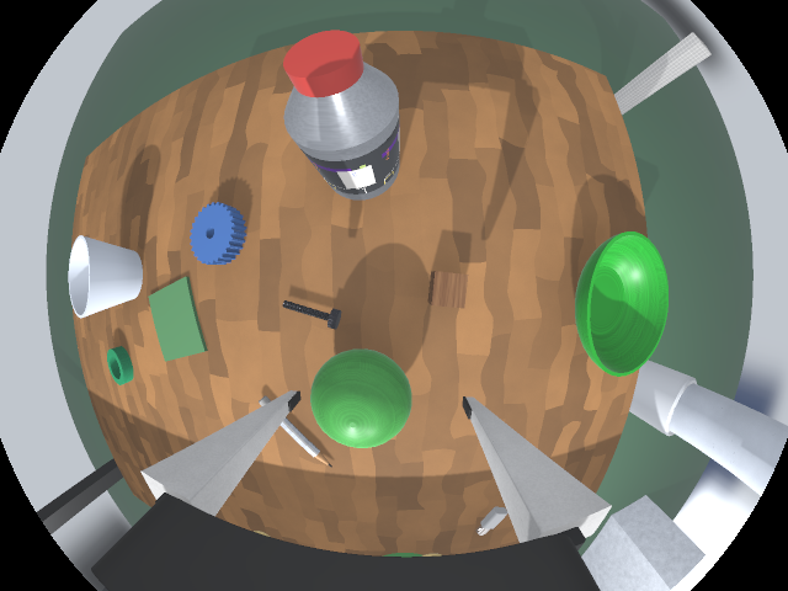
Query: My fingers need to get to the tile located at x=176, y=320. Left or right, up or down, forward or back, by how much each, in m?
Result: 0.207 to the left / 0.024 up / 0.062 forward
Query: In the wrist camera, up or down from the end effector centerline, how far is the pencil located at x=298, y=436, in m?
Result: 0.073 down
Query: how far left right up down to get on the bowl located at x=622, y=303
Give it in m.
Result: 0.222 to the right / 0.042 up
